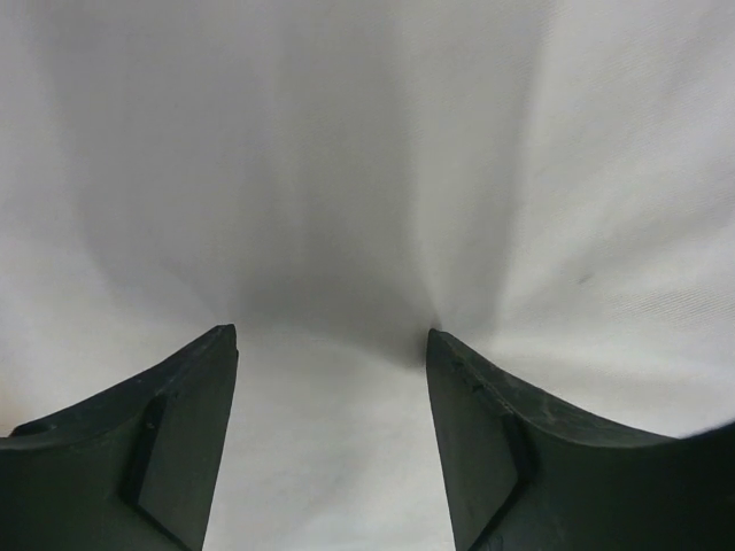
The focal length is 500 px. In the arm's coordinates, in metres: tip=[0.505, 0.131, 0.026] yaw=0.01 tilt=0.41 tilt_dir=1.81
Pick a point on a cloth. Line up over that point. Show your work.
Cloth: pixel (339, 175)
Spot straight below the gripper: (329, 334)
Gap right in the image ≈ 0.003 m
Gap up in the image ≈ 0.050 m
Image right, in the arm's axes = (cos(yaw), sin(yaw)) = (cos(0.01), sin(0.01)) = (1.000, 0.010)
Image up, in the arm's axes = (-sin(yaw), cos(yaw)) = (-0.010, 1.000)
Move = gap right × image right + gap up × image up = 0.003 × (1.000, 0.010) + 0.050 × (-0.010, 1.000) = (0.003, 0.050) m
Target = tip + move = (0.505, 0.131) + (0.003, 0.050) = (0.508, 0.181) m
Distance to move = √(0.003² + 0.050²) = 0.050 m
Lined up before moving (within 0.02 m)? 0.050 ≥ 0.02, so no
